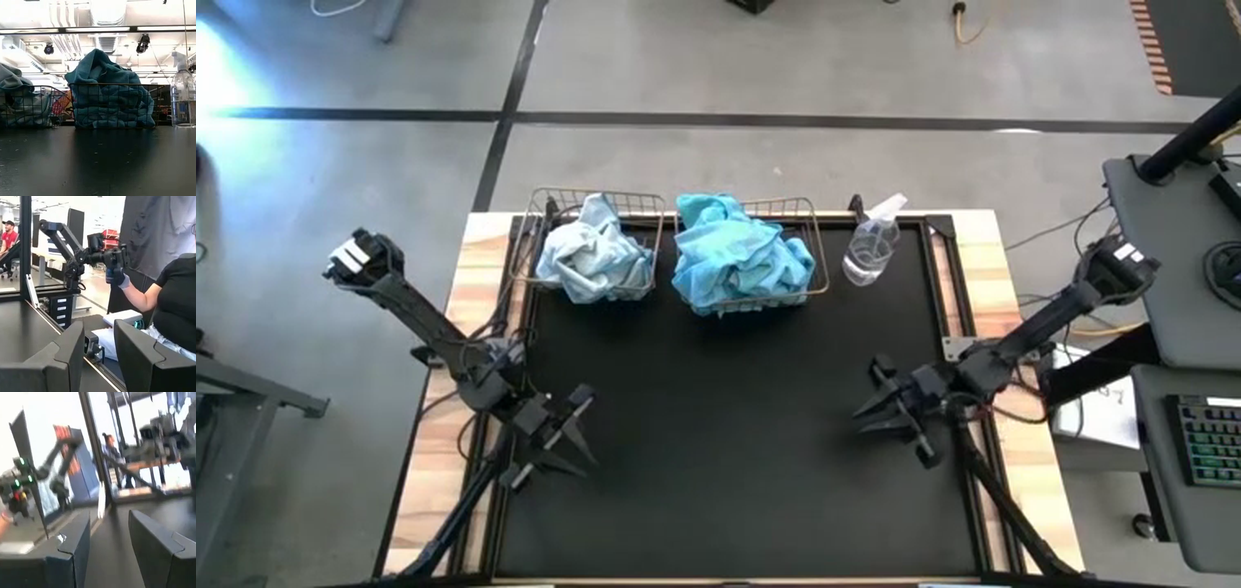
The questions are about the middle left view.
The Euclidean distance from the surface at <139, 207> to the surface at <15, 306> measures 224.6 cm.
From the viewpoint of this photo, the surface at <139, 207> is 235.0 cm away.
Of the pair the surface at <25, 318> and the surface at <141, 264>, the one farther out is the surface at <141, 264>.
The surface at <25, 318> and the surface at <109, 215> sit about 387.2 cm from each other.
